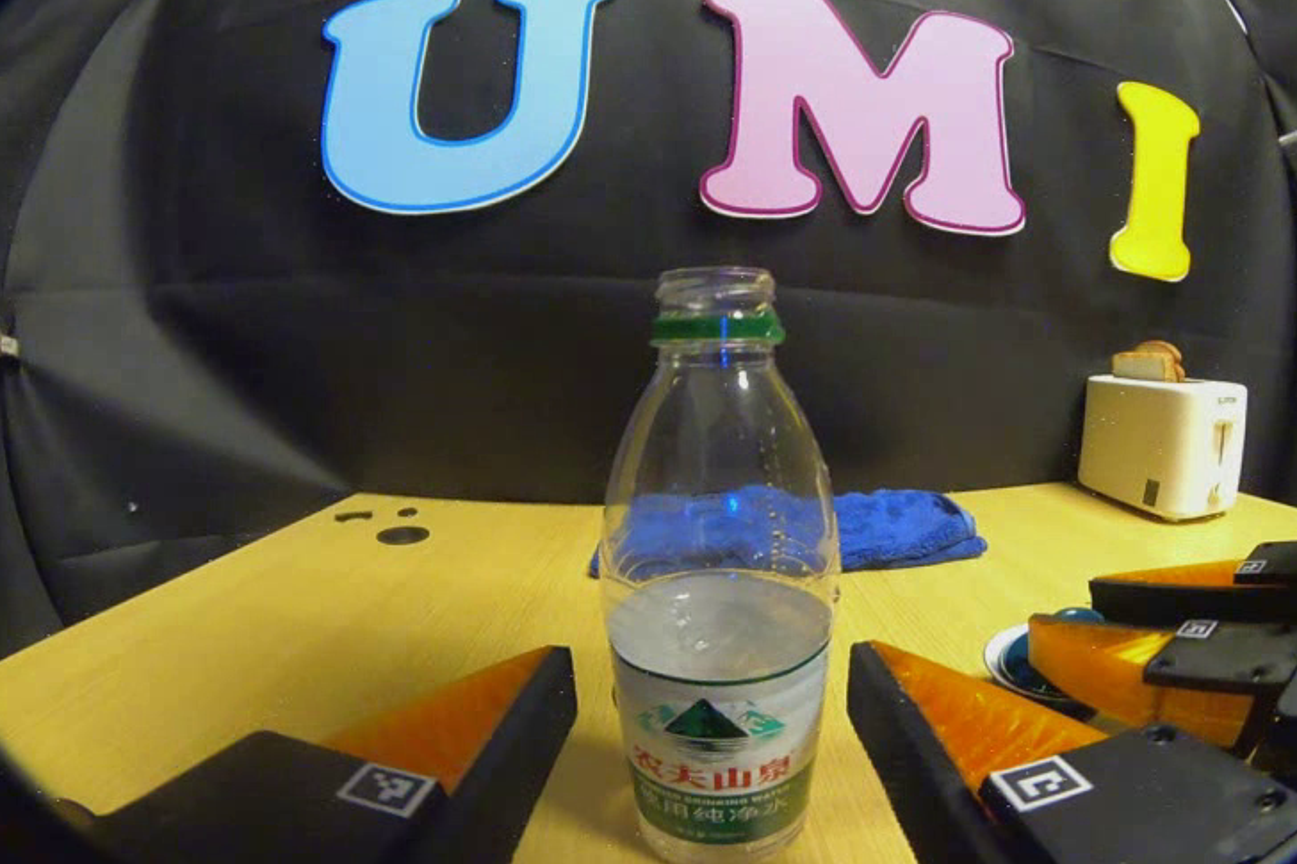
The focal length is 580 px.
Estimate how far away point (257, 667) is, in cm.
22.9
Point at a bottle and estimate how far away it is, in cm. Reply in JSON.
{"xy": [718, 554], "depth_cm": 12.3}
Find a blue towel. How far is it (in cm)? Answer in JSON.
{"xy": [909, 528], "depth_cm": 46.2}
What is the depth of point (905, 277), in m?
0.543
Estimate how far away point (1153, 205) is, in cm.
54.1
